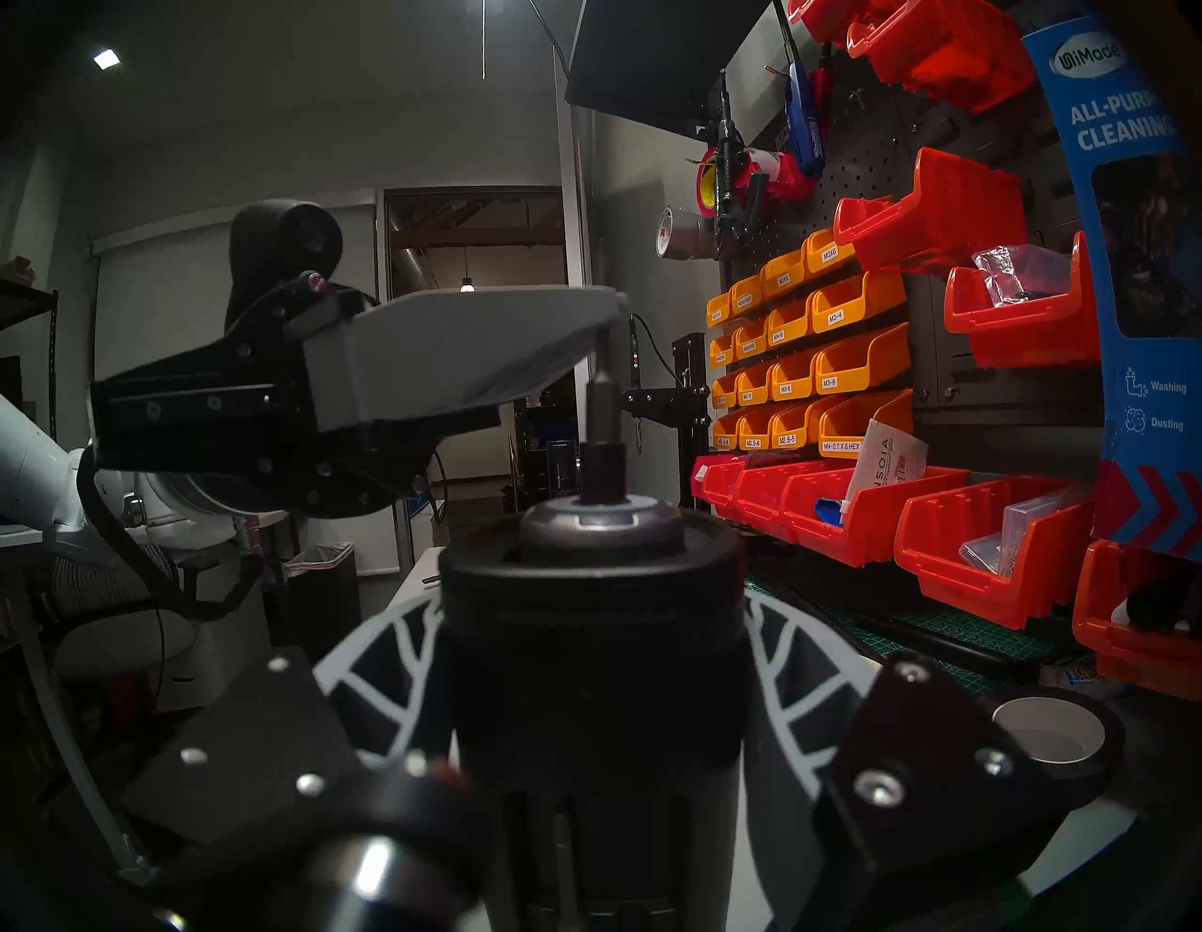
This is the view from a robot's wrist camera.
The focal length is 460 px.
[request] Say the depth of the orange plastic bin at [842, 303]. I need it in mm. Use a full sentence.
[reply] From the lens, the orange plastic bin at [842, 303] is about 542 millimetres away.
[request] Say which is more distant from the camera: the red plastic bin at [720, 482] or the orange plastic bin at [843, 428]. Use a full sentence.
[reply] In terms of distance to the camera, between the red plastic bin at [720, 482] and the orange plastic bin at [843, 428] the larger belongs to the red plastic bin.
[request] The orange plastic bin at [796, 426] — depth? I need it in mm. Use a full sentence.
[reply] The camera sees the orange plastic bin at [796, 426] at a depth of 643 millimetres.
